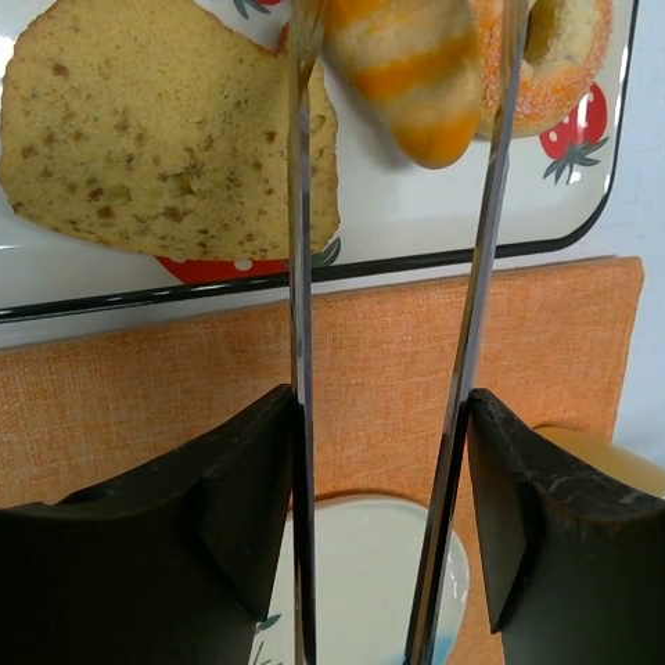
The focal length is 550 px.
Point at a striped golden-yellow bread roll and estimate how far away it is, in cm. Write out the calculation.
Location: (408, 54)
Endpoints: (352, 84), (481, 84)
Size in the image = 481 − 352 = 129 px
Real size ≈ 5.1 cm
Distance = focal length × real size / size in the image = 550 × 5.1 / 129 = 21.7 cm
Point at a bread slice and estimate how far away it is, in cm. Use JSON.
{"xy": [143, 117], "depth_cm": 17.9}
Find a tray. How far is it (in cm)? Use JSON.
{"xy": [29, 270], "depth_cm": 19.1}
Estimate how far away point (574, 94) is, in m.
0.258
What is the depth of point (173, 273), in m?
0.214
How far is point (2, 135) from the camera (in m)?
0.161
